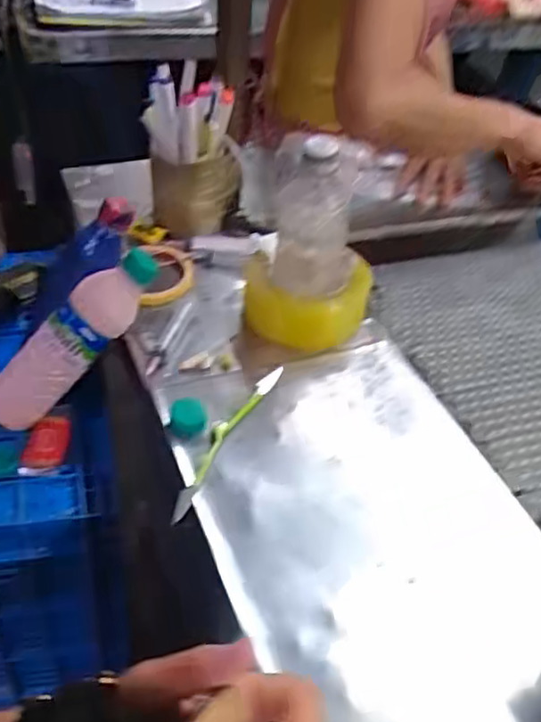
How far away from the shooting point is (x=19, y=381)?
0.63m

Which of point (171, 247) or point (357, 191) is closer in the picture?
point (171, 247)

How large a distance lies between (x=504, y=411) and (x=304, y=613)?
32.4 cm

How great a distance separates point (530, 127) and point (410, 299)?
0.27 metres

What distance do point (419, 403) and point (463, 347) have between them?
6.15 inches

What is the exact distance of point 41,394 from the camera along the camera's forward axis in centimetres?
63.8

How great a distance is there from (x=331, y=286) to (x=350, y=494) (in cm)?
22.2

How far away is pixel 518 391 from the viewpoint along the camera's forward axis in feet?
2.23

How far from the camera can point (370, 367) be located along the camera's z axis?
2.070 feet

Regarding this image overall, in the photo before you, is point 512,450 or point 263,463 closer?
point 263,463

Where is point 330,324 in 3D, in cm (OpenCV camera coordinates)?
(5.7, -3.2, 64.9)

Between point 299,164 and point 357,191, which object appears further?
point 357,191

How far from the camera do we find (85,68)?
129.5 cm

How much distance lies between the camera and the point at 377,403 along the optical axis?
0.59 m

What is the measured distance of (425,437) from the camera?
0.57 m

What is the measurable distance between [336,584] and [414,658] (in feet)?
0.23

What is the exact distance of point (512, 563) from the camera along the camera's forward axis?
1.654 ft

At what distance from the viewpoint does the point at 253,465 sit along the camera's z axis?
0.53m

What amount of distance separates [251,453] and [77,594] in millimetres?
294

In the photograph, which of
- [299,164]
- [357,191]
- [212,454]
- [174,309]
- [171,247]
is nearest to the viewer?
[212,454]

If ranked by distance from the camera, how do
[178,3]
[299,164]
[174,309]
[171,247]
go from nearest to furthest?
[299,164] → [174,309] → [171,247] → [178,3]

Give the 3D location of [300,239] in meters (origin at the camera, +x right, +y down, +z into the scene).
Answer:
(0.026, -0.107, 0.619)

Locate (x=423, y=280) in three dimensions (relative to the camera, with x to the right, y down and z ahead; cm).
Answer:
(18.8, -9.5, 84.9)
